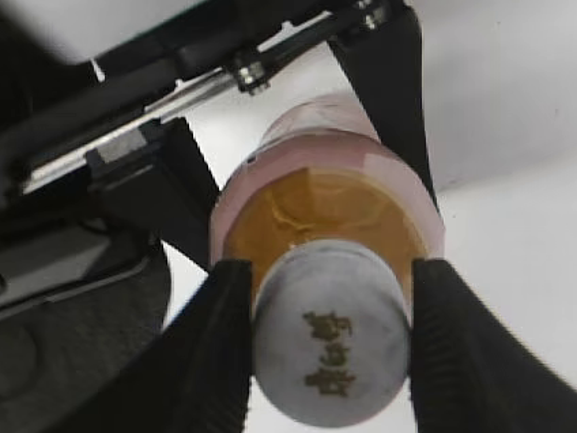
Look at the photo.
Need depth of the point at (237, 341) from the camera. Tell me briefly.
I'd estimate 10.3 cm.

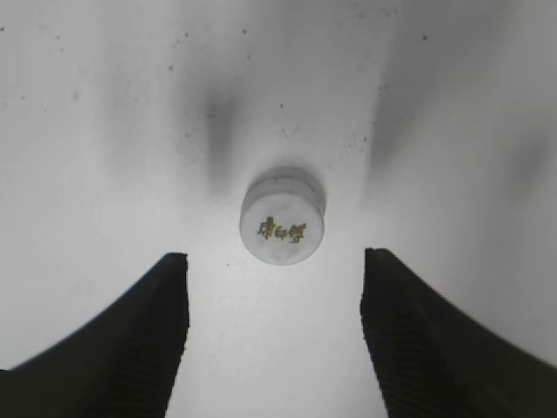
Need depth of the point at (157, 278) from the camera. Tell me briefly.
I'd estimate 10.0 cm.

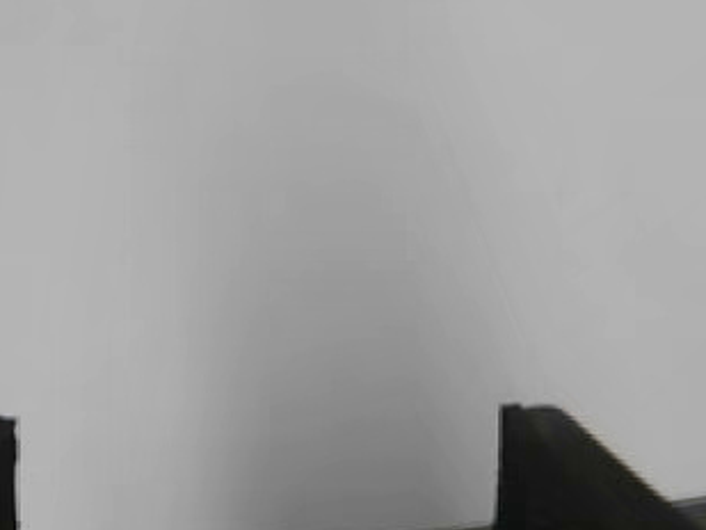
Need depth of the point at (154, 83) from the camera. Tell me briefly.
I'd estimate 36.8 cm.

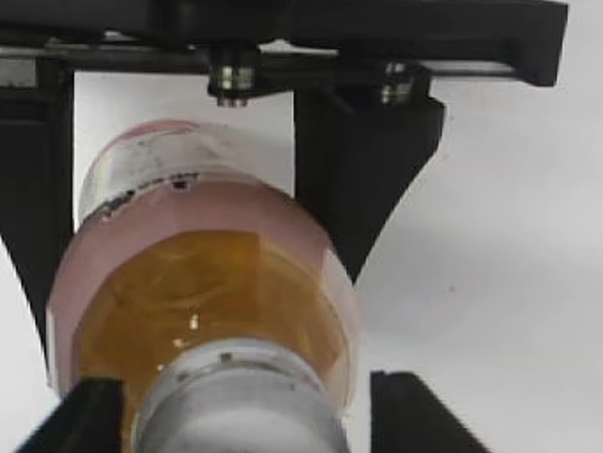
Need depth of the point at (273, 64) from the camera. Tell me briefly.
I'd estimate 17.7 cm.

